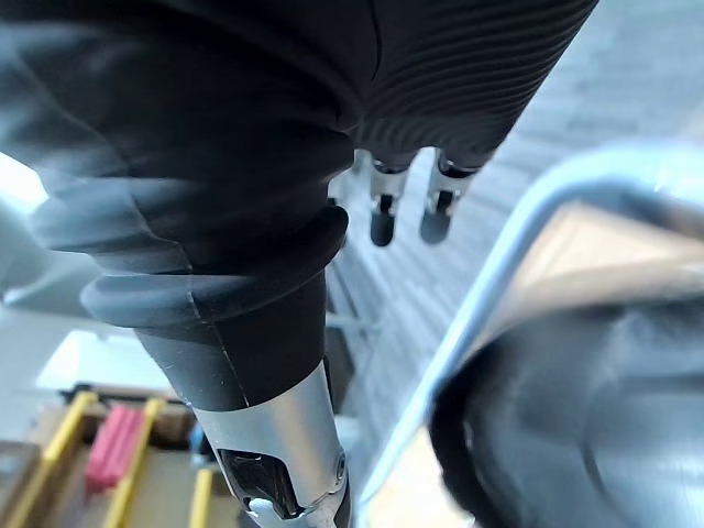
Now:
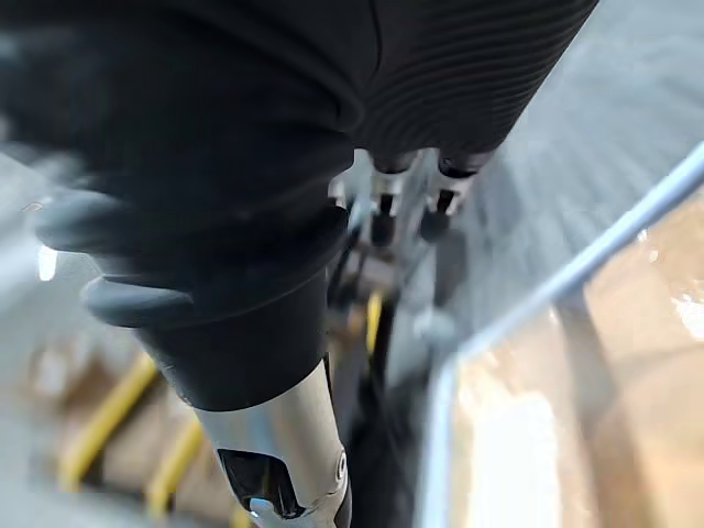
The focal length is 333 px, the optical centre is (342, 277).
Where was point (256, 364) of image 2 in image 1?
on the gripper
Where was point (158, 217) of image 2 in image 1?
on the gripper
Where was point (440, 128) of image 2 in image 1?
on the gripper
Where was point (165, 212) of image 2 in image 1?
on the gripper
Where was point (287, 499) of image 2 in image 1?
on the gripper
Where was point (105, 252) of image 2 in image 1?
on the gripper
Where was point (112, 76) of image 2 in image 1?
on the gripper
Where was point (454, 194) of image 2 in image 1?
on the gripper
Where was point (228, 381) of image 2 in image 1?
on the gripper
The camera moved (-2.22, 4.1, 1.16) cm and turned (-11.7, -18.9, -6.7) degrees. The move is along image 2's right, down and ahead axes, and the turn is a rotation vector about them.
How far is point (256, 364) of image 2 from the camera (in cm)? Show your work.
Match in image 1: it moves with the camera, so can't triangulate
Depth by eye ≈ 7.5 cm
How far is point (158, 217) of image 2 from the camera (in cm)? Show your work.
Match in image 1: it moves with the camera, so can't triangulate
Depth by eye ≈ 5.6 cm
